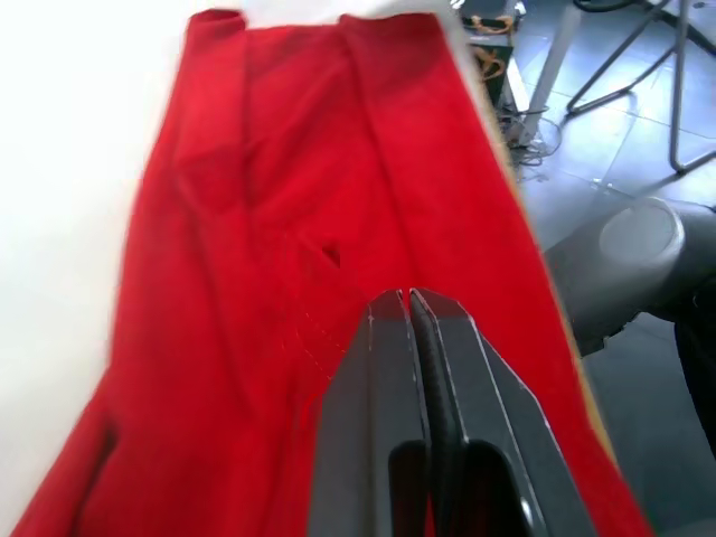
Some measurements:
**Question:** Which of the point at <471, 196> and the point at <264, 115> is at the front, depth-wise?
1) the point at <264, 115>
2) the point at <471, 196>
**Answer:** 2

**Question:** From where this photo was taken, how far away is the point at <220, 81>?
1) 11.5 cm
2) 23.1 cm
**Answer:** 2

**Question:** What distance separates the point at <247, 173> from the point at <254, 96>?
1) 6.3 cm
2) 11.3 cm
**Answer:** 1

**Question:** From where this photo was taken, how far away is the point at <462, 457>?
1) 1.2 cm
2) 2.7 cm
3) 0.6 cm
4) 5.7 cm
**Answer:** 4

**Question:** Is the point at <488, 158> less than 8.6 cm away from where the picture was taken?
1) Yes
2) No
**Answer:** 2

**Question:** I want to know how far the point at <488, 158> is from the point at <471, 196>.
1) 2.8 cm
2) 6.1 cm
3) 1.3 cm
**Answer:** 1

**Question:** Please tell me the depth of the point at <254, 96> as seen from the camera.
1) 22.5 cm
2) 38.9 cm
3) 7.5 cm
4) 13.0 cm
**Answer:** 1

